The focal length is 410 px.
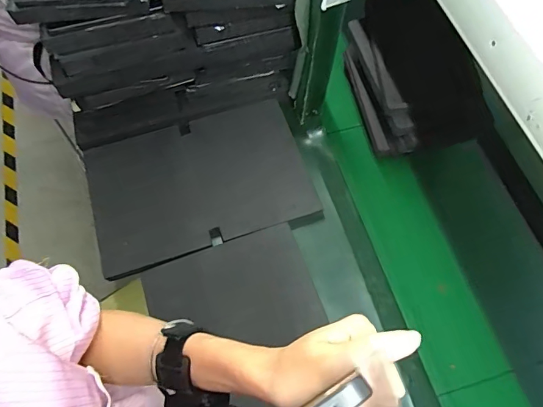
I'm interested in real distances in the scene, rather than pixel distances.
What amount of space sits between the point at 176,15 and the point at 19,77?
0.79 metres

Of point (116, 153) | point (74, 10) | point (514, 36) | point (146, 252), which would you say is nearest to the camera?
point (514, 36)

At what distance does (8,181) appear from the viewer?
1.87m

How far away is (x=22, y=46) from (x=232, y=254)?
0.89 metres

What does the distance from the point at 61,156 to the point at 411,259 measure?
1.67 meters

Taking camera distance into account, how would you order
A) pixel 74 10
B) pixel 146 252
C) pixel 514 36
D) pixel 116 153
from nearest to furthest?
pixel 514 36 < pixel 74 10 < pixel 146 252 < pixel 116 153

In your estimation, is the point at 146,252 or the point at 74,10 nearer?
the point at 74,10

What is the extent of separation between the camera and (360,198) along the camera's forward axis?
32.90 inches

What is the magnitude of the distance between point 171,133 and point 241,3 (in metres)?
0.30

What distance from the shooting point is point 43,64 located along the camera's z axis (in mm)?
1079

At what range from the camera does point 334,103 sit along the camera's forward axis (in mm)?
852

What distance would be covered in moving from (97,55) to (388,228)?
59.6 cm

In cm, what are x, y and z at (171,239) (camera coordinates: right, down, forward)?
(-17.9, 6.4, 73.5)

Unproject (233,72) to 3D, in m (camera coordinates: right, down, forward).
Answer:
(-0.070, -0.243, 0.763)

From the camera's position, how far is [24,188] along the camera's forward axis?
72.72 inches

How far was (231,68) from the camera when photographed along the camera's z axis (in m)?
0.75

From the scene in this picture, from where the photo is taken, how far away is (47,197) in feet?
5.87

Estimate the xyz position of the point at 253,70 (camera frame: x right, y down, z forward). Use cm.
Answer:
(-3.4, -25.1, 77.8)

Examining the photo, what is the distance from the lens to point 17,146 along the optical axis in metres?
1.95

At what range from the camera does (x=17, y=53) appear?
1123 mm

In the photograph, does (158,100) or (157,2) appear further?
(158,100)

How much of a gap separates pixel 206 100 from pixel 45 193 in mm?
1324

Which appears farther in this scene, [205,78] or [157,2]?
[205,78]
